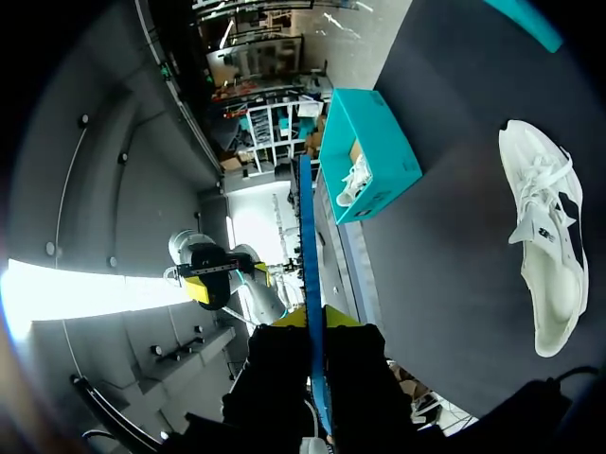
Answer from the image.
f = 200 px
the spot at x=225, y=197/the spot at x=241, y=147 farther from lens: spot at x=225, y=197
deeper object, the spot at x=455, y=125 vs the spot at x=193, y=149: spot at x=193, y=149
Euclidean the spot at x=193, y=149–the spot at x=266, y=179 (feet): 6.7
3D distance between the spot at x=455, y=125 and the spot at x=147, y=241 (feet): 11.9
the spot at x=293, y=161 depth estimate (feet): 11.5
